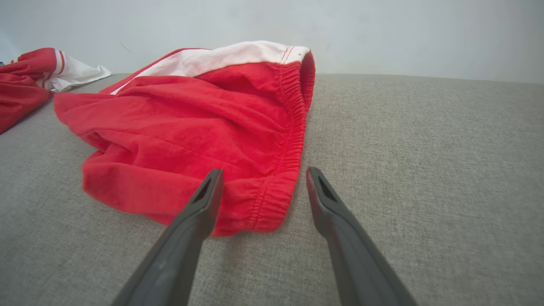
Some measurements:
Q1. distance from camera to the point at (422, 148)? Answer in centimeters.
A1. 16.0 cm.

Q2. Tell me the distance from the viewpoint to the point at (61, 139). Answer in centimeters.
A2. 22.0 cm.

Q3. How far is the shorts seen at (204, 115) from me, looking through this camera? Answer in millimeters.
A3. 168 mm.

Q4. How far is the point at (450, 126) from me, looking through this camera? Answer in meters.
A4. 0.176 m.

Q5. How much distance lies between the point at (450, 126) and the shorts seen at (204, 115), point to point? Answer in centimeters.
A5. 20.8 cm.

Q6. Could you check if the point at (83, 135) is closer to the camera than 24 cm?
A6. Yep.

